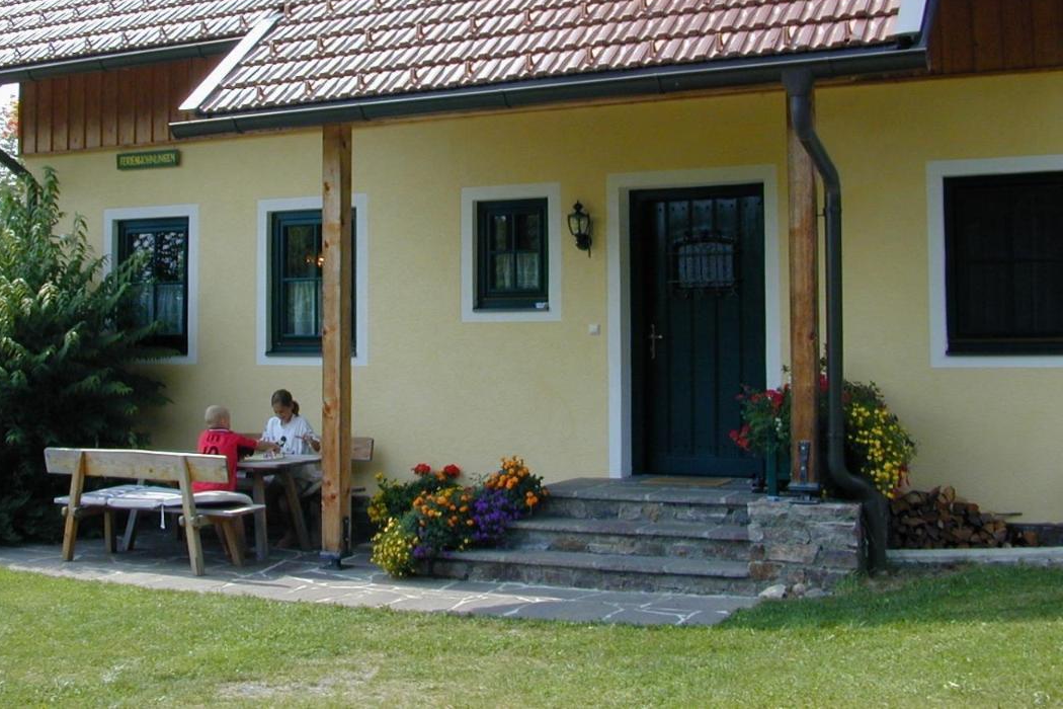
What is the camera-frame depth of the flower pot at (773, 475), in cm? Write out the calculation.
Edges: (771, 448), (772, 496)
Real size parallel to the image plane ≈ 29.7 cm
Apparent size = √((772 - 771)² + (496 - 448)²) = 48 px
Focal length ≈ 1520 px
Depth = focal length × real size / apparent size = 1520 × 29.7 / 48 = 940.5 cm
